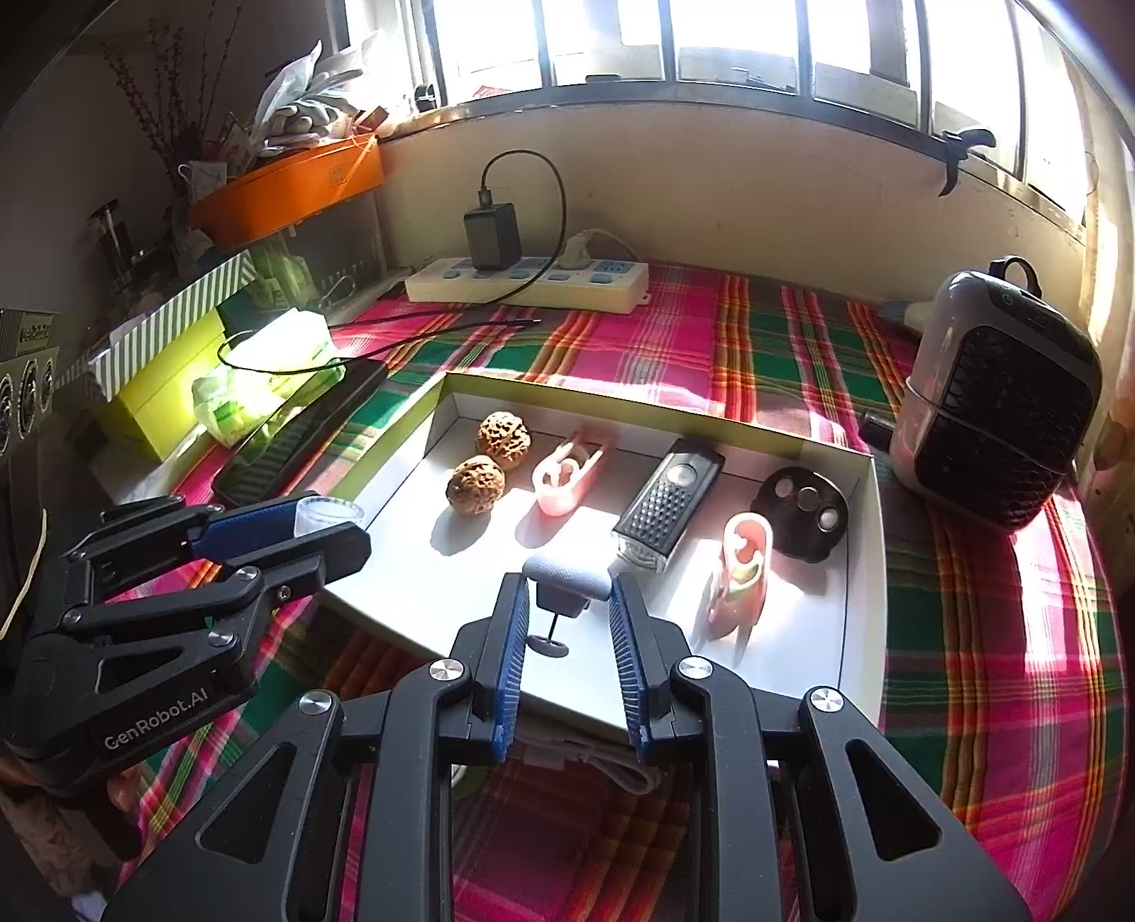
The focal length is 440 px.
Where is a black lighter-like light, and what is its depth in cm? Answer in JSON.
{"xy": [667, 506], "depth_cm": 18.2}
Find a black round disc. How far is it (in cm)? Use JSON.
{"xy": [809, 513], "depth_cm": 17.5}
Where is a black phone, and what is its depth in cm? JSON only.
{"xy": [299, 444], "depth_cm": 26.5}
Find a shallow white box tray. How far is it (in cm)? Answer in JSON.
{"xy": [862, 568], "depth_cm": 15.4}
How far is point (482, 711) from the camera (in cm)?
7.3
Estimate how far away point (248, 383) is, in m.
0.286
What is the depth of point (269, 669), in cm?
16.3
